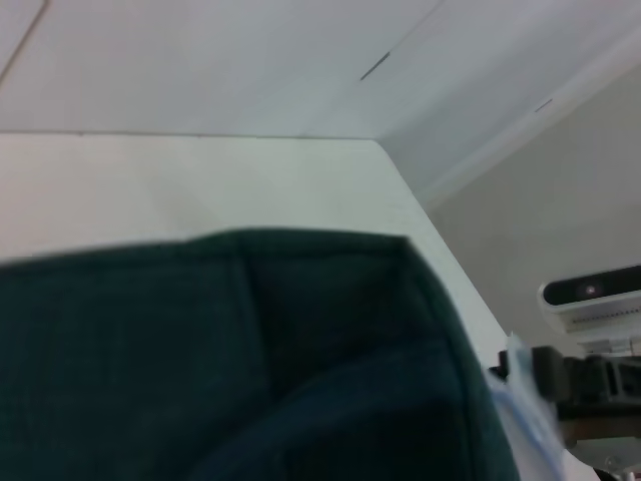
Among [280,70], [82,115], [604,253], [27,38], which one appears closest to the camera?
[27,38]

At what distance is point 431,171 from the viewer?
4.071ft

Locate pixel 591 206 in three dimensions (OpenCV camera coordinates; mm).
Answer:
(632, -83, 1406)

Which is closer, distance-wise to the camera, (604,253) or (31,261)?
(31,261)

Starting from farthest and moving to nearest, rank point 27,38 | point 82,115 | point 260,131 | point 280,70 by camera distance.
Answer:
1. point 260,131
2. point 280,70
3. point 82,115
4. point 27,38

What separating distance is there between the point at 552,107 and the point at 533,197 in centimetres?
26.5

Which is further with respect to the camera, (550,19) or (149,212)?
(550,19)

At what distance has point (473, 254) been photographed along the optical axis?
1.555 meters

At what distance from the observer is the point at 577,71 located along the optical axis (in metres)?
1.105

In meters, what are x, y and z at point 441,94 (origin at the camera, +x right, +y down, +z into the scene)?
(0.174, -0.204, 0.839)

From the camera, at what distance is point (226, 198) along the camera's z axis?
0.565m

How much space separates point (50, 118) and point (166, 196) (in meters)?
0.108

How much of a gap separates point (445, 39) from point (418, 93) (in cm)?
12.0

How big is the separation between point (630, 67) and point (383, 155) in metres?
0.755

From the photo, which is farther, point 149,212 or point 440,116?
point 440,116

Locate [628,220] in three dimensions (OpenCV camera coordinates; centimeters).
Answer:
(70.1, -5.0, 137.7)

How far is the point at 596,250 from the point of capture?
1419 millimetres

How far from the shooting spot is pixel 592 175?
139.2 centimetres

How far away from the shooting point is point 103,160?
1.573ft

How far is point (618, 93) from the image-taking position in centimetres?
133.7

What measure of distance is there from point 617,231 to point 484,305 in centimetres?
71.0

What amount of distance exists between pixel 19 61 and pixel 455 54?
0.511 metres

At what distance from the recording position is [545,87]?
109.7 centimetres
